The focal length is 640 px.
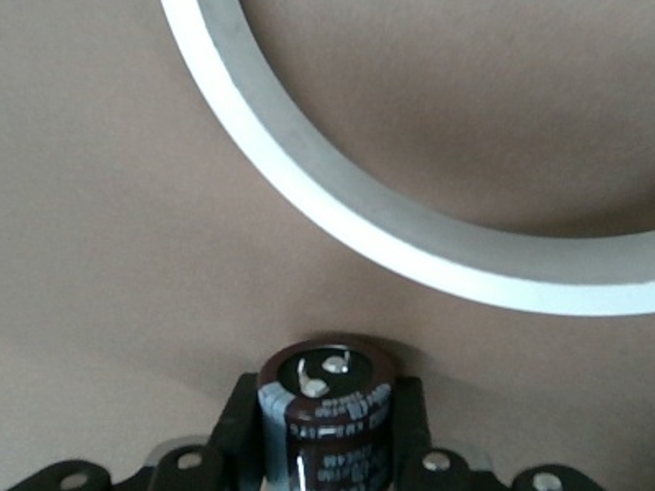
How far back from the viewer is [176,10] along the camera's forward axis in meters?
0.12

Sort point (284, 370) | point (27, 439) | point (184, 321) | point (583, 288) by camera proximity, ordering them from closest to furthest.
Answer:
point (583, 288) → point (284, 370) → point (184, 321) → point (27, 439)

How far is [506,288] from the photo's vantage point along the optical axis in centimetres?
12.9

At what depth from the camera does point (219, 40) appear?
12.2cm

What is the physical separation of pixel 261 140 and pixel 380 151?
32 mm

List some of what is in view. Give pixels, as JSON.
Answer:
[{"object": "white half-ring", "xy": [380, 219]}]

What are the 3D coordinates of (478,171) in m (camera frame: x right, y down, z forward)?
(0.034, -0.017, 0.142)

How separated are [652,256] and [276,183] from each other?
79 mm

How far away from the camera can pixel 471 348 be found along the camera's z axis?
0.16 meters

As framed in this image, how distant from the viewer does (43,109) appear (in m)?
0.16

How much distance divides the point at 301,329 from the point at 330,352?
0.054 ft

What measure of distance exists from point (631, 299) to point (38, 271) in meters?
0.15

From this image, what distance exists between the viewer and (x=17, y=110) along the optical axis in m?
0.16

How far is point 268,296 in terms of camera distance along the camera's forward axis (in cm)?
16.5

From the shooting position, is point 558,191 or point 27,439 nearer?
point 558,191

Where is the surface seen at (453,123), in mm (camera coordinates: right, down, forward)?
(28, -27, 139)

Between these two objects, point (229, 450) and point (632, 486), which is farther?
point (632, 486)

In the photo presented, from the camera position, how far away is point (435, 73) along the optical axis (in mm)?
136
